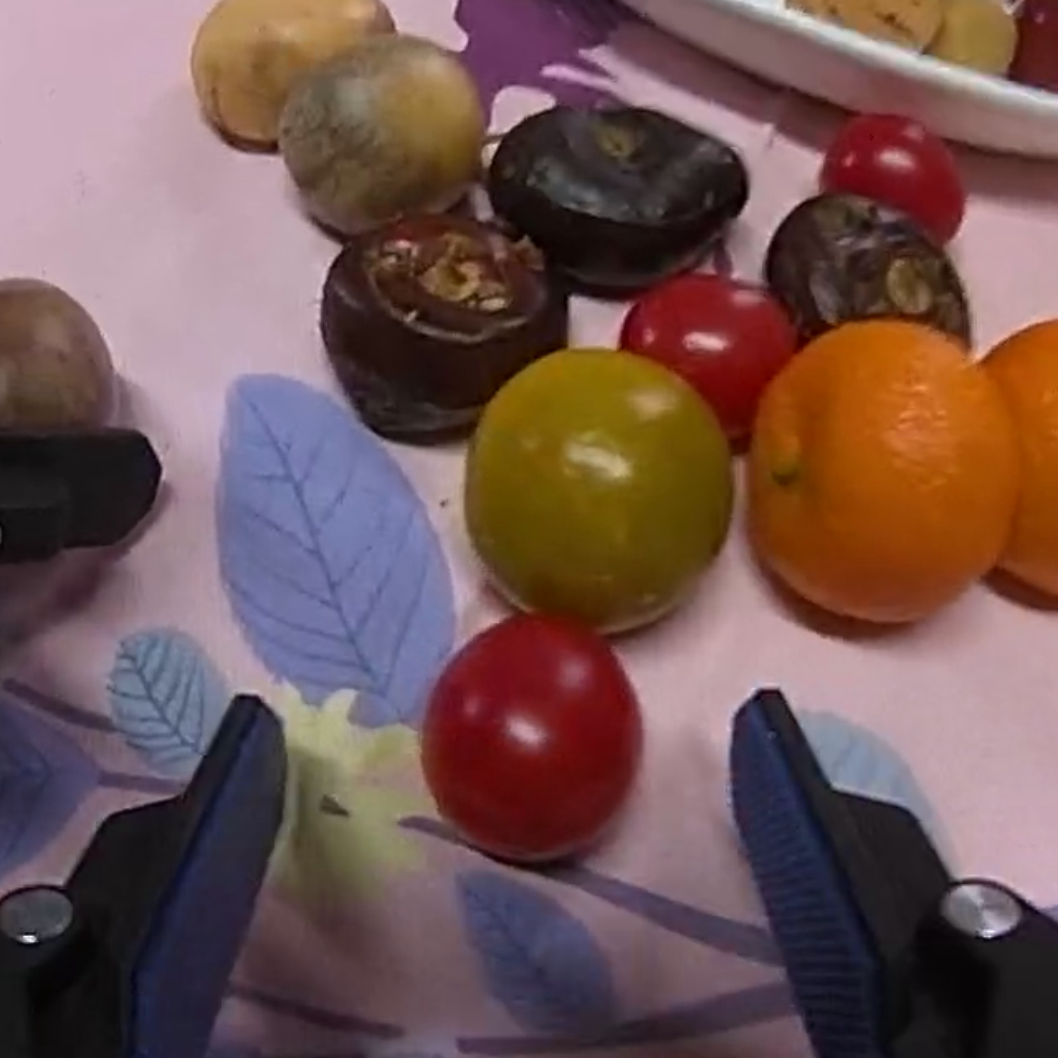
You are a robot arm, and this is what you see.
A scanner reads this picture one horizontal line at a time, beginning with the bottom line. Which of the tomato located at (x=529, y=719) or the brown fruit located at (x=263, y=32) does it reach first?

The tomato

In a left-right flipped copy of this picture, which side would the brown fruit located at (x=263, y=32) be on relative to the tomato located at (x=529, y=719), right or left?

Right

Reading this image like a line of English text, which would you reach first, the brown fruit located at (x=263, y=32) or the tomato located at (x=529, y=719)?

The brown fruit

